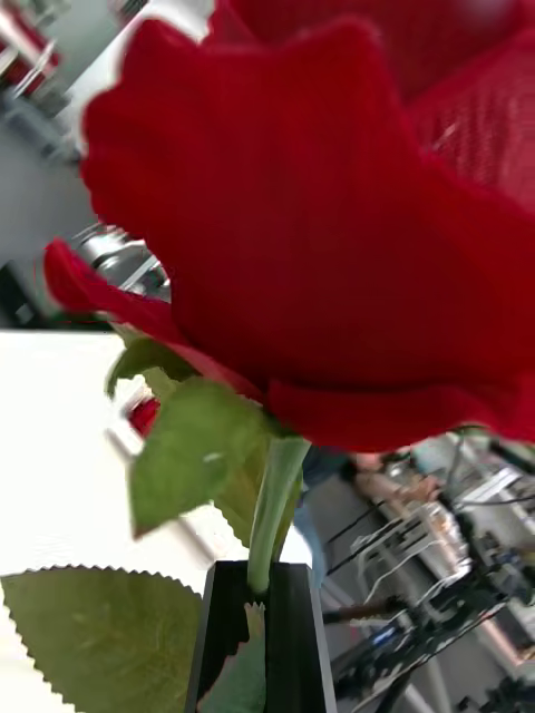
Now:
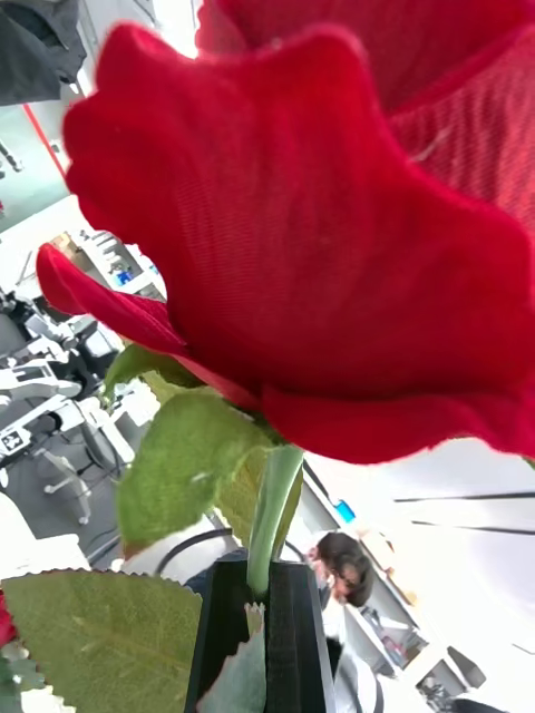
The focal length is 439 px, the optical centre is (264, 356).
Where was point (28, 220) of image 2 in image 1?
[89, 69]
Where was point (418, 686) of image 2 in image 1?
[506, 487]
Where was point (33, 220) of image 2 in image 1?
[95, 68]
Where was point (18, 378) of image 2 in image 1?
[120, 240]
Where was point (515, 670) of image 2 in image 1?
out of view
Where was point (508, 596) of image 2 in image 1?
out of view
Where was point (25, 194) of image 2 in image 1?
[79, 38]
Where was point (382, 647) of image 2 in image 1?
[474, 457]
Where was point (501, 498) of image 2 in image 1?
out of view
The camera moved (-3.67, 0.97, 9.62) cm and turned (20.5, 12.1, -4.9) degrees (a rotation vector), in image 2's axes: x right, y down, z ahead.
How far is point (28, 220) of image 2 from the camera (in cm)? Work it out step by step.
Match in image 1: (89, 69)
Lens distortion: small
Without the rotation = (89, 69) rotated by (-20.5, -12.1, 4.9) degrees = (27, 225)
Shift in y = 225 - 220 = 5 px, too small to triangulate
Estimated depth ~ 540.1 cm
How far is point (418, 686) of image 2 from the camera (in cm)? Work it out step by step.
Match in image 1: (506, 487)
Lens distortion: too large to triangulate
Estimated depth ~ 468.6 cm
